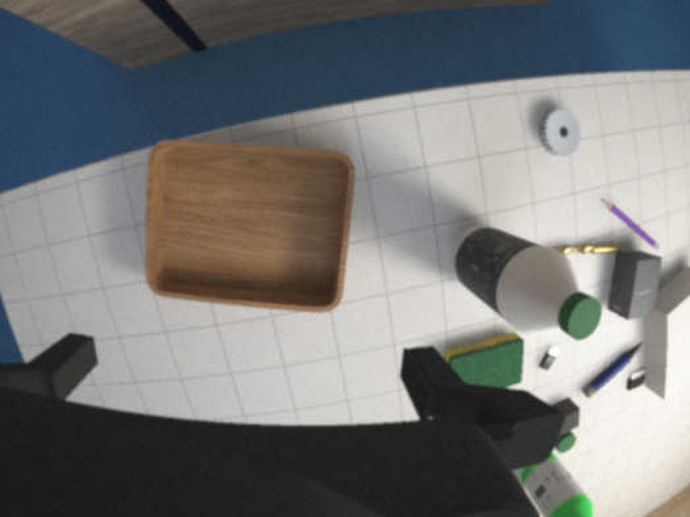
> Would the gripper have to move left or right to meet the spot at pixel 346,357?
Right.
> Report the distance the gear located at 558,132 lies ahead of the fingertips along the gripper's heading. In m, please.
Roughly 0.24 m.
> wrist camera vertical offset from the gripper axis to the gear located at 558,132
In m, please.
0.10 m up.
